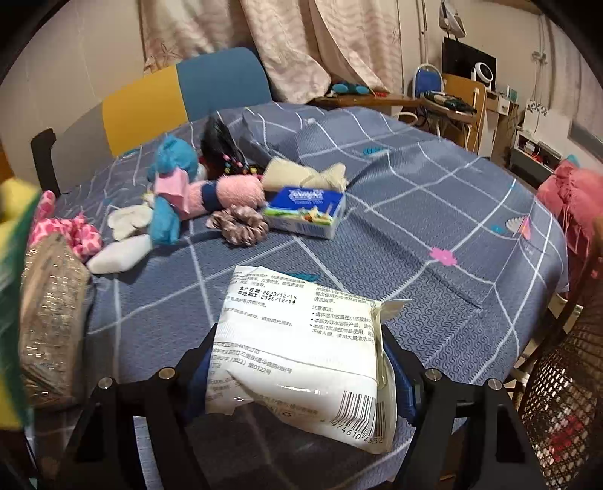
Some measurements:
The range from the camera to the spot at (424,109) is 1.191 metres.
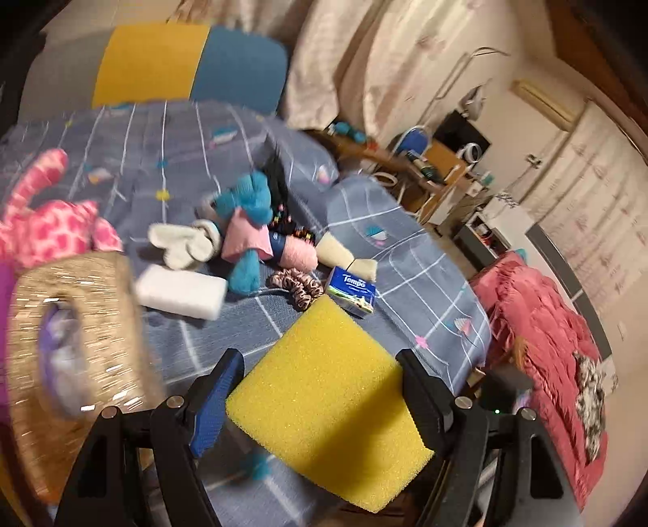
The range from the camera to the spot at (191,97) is 0.619 metres.
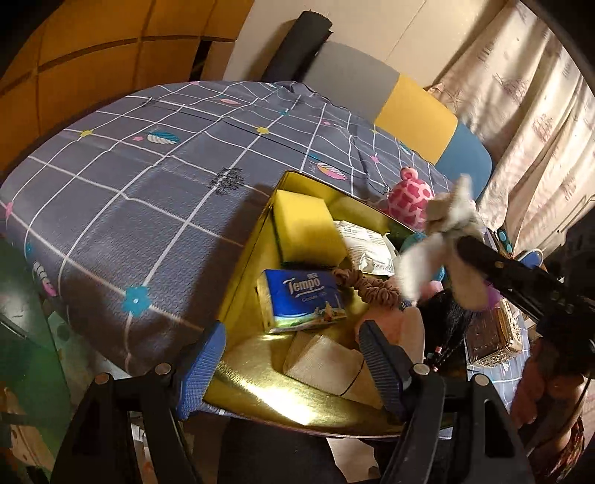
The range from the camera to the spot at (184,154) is 0.301 metres.
